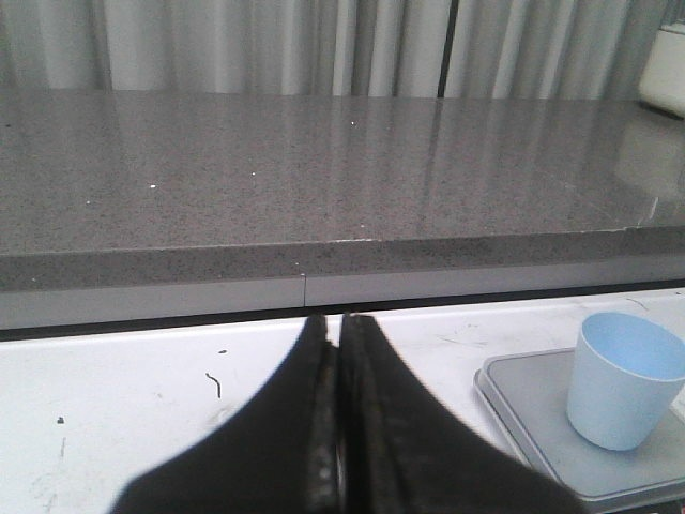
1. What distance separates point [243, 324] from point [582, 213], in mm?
about 428 mm
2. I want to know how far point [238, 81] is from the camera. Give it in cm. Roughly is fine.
about 110 cm
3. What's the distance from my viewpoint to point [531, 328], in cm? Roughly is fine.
about 59 cm
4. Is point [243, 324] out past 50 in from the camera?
no
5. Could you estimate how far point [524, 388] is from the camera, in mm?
about 453 mm
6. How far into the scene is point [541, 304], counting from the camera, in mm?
about 636 mm
